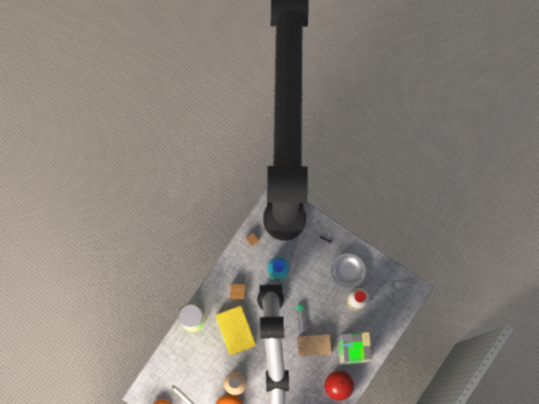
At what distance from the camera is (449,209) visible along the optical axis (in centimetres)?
474.4

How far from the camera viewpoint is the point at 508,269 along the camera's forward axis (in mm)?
4715

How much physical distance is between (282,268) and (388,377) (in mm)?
1129

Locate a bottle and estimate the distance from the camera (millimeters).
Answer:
(358, 299), 3639 millimeters

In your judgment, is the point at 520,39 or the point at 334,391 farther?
the point at 520,39

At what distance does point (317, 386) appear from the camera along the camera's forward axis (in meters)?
3.75

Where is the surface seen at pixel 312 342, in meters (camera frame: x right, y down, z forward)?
(0.111, 0.369, 3.731)

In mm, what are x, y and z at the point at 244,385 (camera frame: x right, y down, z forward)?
(-63, 465, 3621)

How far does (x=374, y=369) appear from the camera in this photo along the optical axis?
3758mm

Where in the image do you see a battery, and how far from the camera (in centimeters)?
(301, 318), 375.6 centimeters

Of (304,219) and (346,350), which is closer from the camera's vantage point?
(346,350)

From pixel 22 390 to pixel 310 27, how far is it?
1542mm

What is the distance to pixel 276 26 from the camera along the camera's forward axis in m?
3.57

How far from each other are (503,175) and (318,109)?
2.144 feet

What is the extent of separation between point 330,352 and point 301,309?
0.451 ft

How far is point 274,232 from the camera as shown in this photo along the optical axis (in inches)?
148.64

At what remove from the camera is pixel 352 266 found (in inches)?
149.37

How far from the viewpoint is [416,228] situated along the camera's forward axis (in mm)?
4734
